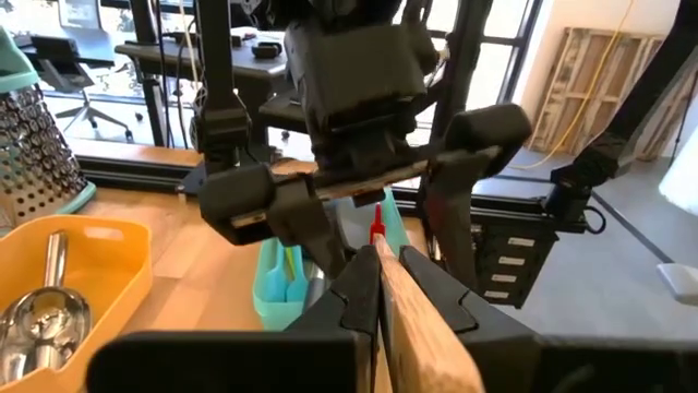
(1) Work out how far the surface at (x=331, y=67) is from the camera's viewpoint.
Solution: 17 centimeters
(2) Find the depth of the surface at (x=479, y=211).
Solution: 62 centimeters
(3) How far off is the surface at (x=331, y=67) from the surface at (x=300, y=268)?
Solution: 34 centimeters
(4) The surface at (x=676, y=134) nearer to the lens than the surface at (x=300, y=268)?
Solution: No
(5) Could you check which is nearer to the camera, the surface at (x=212, y=45) or the surface at (x=532, y=300)?
Solution: The surface at (x=212, y=45)
(6) Please report the distance between the lens and the surface at (x=677, y=126).
Solution: 300 centimeters
(7) Measure how far the surface at (x=676, y=134) and the surface at (x=212, y=45) are from each other.
Solution: 397 centimeters
(8) Distance, the surface at (x=479, y=211) to the surface at (x=677, y=126)?
Solution: 356 centimeters
